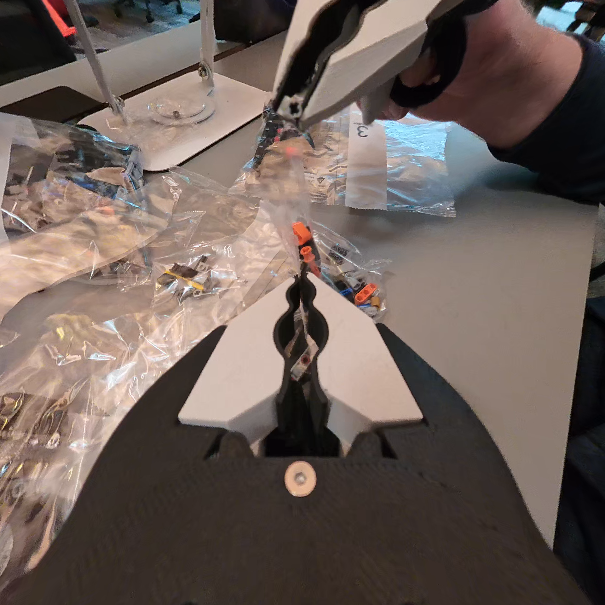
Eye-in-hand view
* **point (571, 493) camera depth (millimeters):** 249
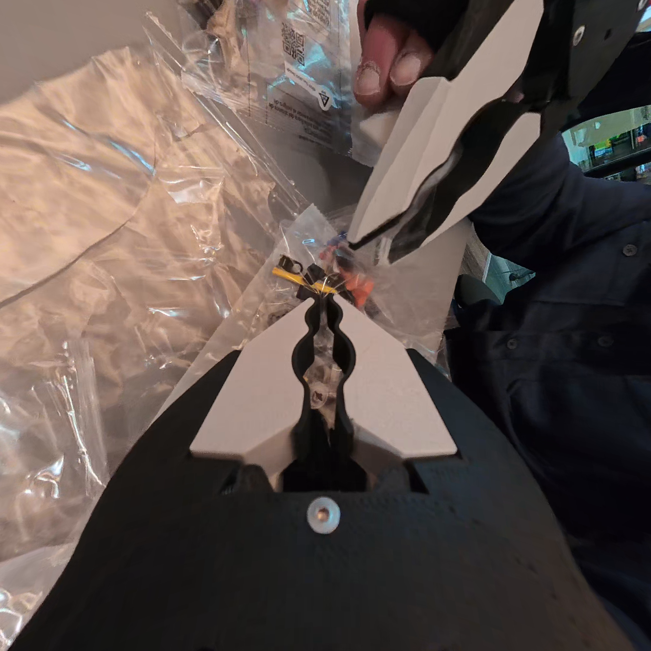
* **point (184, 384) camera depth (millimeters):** 134
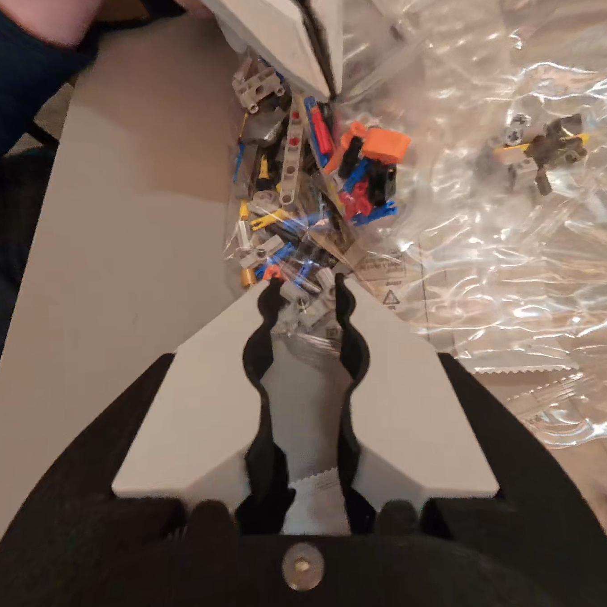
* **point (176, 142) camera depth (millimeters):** 223
